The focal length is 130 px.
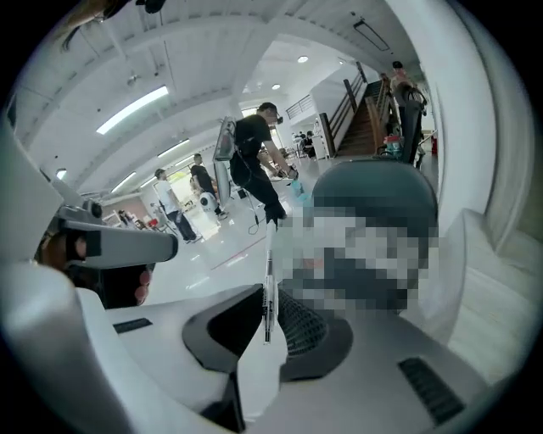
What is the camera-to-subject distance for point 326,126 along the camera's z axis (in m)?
3.110

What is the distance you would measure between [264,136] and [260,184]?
0.445 metres

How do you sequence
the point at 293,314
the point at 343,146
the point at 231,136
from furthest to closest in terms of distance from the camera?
the point at 343,146 > the point at 231,136 > the point at 293,314

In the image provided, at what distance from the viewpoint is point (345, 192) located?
395 millimetres

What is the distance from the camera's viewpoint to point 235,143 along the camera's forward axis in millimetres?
1053

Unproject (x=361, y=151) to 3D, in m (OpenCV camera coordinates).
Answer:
(2.369, -1.817, 2.796)

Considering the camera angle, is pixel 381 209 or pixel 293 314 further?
pixel 381 209

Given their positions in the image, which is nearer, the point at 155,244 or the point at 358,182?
the point at 155,244

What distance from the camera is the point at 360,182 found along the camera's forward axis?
35.0 cm

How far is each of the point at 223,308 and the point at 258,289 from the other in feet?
0.118

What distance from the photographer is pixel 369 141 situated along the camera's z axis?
263.0 centimetres

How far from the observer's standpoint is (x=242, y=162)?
1.115 meters

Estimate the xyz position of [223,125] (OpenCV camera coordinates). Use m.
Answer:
(-0.428, -0.823, 0.932)

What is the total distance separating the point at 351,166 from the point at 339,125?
14.409ft

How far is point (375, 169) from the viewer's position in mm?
305

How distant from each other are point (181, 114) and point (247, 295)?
12.156ft

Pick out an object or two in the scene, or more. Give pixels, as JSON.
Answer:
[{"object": "stick", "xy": [268, 272]}]

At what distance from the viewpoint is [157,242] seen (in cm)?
9.3
